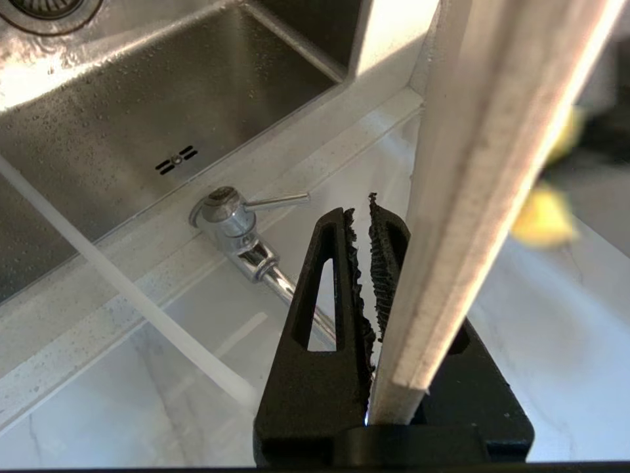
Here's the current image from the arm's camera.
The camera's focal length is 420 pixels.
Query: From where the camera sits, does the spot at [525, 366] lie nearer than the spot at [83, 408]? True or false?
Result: false
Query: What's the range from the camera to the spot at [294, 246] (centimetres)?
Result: 60.4cm
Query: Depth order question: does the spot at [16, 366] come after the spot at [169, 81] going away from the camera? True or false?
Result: false
